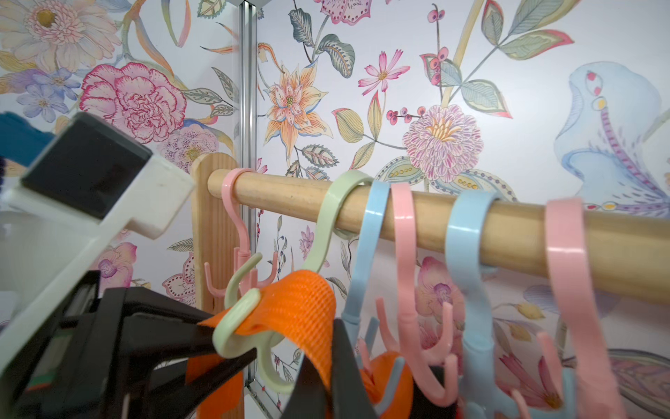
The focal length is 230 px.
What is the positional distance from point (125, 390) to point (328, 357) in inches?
3.37

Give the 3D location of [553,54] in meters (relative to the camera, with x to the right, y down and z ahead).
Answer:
(0.235, -0.141, 0.242)

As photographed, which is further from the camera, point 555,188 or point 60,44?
point 60,44

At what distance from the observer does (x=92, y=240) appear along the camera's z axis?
87 millimetres

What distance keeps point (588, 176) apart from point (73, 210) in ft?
1.249

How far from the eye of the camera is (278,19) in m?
0.537

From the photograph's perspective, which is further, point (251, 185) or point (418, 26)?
point (418, 26)

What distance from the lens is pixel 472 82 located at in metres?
0.293

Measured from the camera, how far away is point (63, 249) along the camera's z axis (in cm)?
8.5

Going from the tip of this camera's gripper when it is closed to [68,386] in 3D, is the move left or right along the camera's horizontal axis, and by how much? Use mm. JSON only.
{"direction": "left", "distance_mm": 88}

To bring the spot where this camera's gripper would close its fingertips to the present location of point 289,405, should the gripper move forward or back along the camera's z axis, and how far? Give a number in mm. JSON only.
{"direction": "back", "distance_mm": 36}

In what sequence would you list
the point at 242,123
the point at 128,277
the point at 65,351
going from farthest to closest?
the point at 242,123 → the point at 128,277 → the point at 65,351

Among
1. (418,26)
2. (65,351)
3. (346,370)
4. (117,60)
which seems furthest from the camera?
(117,60)

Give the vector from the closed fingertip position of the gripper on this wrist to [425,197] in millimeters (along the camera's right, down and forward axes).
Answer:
(49, -52, 24)

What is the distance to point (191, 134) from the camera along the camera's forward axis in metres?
0.539

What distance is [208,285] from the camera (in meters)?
0.224

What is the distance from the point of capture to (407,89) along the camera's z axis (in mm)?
350

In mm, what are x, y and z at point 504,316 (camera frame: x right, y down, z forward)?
(216, 131, 284)

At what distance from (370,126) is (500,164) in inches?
7.67

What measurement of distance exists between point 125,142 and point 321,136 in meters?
0.401

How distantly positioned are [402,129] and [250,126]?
1.379 ft

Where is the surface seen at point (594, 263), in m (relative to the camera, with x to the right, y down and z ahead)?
(0.090, 0.020, 0.079)

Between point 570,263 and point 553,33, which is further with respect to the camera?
point 553,33

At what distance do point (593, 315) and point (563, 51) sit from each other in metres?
0.281

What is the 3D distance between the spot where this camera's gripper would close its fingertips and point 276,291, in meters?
0.027

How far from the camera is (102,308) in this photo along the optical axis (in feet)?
0.376

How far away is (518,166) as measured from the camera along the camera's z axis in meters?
0.267
